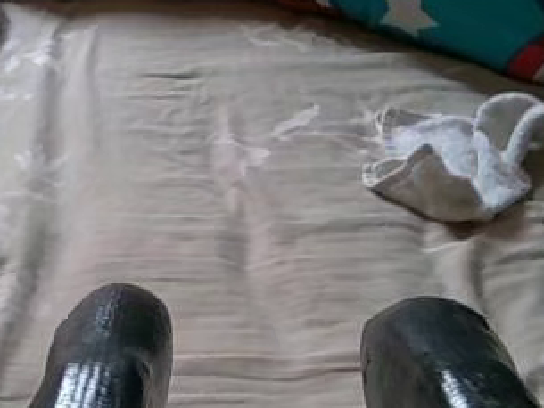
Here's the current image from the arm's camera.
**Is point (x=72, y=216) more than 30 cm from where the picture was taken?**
yes

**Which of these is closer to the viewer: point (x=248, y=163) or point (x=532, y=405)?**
point (x=532, y=405)

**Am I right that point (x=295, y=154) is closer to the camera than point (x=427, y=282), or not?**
no

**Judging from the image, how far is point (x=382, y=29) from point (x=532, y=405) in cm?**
about 81.7 cm

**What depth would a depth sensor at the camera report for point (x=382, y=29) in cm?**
about 85.4 cm

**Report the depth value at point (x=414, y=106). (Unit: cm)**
about 74.1 cm

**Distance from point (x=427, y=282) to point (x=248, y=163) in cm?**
about 20.4 cm

